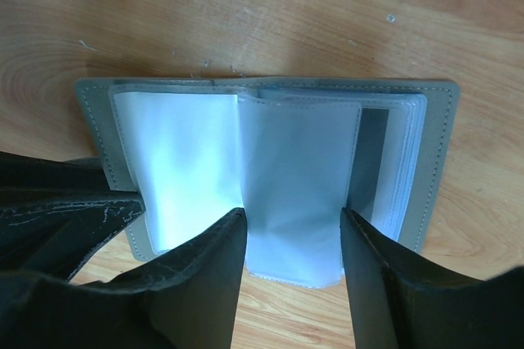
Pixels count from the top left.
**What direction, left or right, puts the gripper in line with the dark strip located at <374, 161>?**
From what I can see, right.

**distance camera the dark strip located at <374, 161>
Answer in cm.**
It's 13.5 cm away.

